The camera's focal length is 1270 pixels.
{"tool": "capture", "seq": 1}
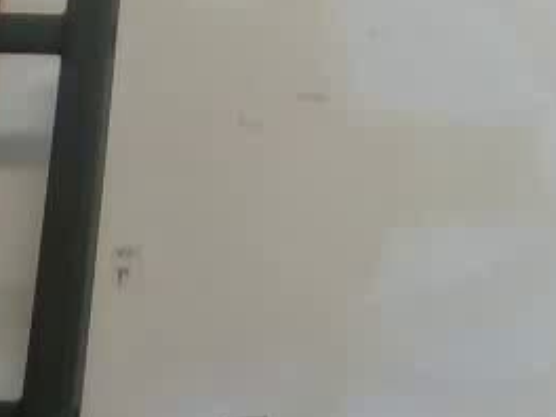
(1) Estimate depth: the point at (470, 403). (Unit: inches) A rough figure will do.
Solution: 16 in
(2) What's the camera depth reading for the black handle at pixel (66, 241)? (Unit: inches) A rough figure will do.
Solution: 15 in
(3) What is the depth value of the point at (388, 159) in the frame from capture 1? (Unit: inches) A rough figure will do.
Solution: 18 in
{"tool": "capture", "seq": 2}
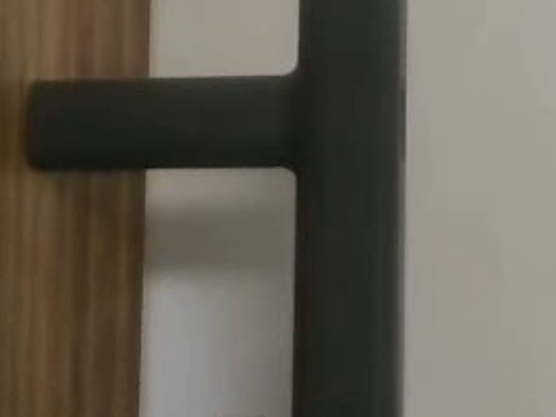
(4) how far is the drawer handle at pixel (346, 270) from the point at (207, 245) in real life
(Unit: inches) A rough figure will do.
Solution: 3 in
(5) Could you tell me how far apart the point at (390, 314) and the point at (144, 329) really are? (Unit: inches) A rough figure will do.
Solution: 4 in
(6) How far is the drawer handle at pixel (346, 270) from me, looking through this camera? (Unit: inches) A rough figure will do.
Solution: 7 in
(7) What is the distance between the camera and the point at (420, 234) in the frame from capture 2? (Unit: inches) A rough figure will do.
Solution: 9 in
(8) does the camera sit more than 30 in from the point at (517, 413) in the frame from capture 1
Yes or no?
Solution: no
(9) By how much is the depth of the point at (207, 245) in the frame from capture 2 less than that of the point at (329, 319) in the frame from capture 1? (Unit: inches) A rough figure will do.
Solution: 7 in
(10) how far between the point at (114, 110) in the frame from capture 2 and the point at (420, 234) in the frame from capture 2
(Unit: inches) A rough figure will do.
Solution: 3 in
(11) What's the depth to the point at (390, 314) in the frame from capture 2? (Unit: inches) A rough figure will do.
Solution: 7 in
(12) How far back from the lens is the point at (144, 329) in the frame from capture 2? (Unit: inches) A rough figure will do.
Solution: 10 in
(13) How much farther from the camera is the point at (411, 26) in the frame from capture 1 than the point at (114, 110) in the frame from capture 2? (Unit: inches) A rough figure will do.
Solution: 11 in
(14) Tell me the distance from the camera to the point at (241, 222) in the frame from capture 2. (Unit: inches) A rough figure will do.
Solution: 10 in
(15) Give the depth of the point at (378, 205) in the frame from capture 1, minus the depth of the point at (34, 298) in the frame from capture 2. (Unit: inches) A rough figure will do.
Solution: 10 in
